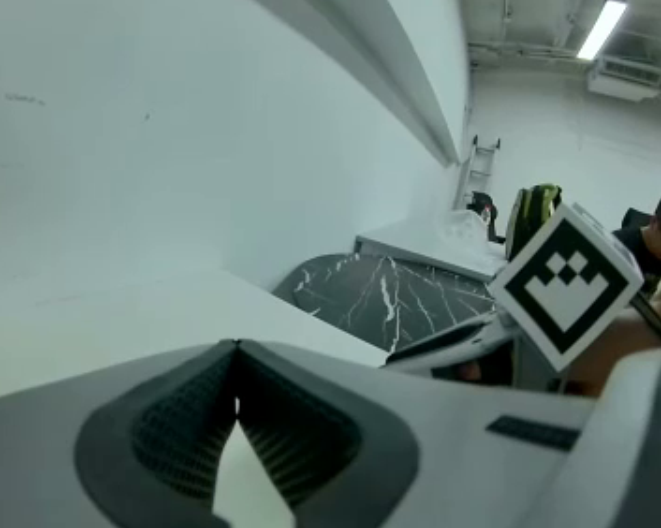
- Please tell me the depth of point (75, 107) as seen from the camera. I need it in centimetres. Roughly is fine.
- 22 cm
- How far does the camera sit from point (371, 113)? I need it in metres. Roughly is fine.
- 1.04 m
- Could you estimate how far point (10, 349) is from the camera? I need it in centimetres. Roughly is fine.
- 19 cm
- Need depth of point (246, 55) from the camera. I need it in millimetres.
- 426 mm
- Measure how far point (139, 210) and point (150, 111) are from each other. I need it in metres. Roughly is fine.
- 0.16 m
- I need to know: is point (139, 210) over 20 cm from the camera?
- yes
